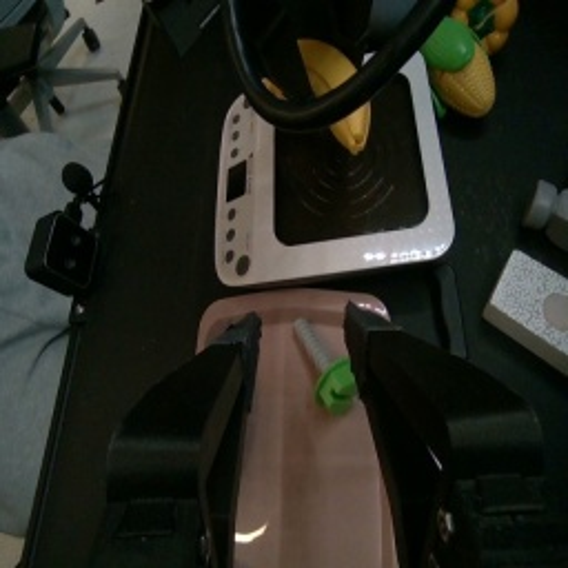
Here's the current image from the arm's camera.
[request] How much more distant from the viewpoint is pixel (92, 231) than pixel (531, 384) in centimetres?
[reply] 11.5
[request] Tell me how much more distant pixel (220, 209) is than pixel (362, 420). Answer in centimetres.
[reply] 5.9
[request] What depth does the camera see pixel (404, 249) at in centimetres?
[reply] 25.2
